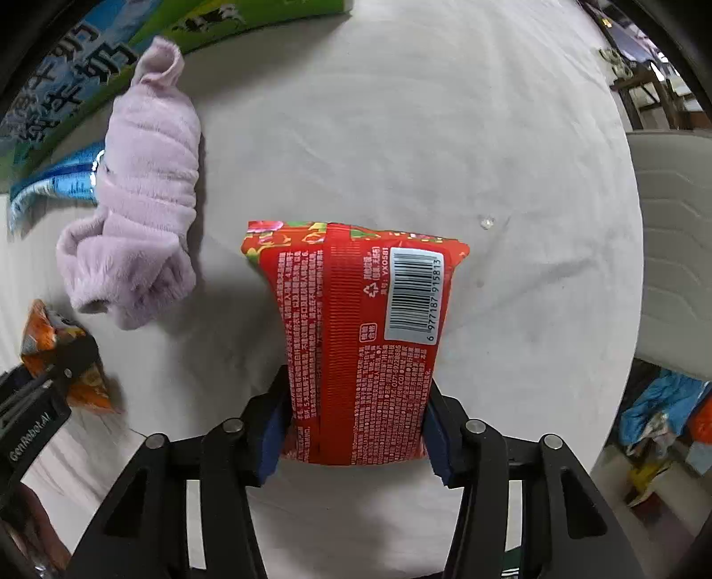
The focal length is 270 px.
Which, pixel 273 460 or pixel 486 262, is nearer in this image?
pixel 273 460

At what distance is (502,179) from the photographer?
0.303ft

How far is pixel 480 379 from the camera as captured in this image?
0.10 meters

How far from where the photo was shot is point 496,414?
105 millimetres

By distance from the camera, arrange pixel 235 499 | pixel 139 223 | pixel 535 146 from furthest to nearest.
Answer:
pixel 535 146 → pixel 139 223 → pixel 235 499

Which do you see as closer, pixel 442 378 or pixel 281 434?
pixel 281 434

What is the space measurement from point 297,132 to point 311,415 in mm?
107

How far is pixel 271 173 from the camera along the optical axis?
97 millimetres

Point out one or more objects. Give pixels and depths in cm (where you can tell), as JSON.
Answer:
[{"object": "white chair", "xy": [676, 249]}, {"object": "table", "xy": [445, 133], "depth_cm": 9.0}, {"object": "orange packet", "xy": [35, 334]}, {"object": "red snack packet", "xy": [360, 329], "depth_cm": 7.8}]

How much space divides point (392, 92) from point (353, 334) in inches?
3.80

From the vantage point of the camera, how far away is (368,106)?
0.09m

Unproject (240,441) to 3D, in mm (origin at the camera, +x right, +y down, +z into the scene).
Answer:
(-33, 40, 65)

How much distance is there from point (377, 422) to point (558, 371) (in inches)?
3.57

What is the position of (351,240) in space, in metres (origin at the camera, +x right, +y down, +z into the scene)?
(-0.001, -0.016, 0.075)

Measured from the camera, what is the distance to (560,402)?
0.10 m

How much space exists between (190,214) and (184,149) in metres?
0.03

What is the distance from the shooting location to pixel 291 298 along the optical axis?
0.08 meters

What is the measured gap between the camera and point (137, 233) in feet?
0.22
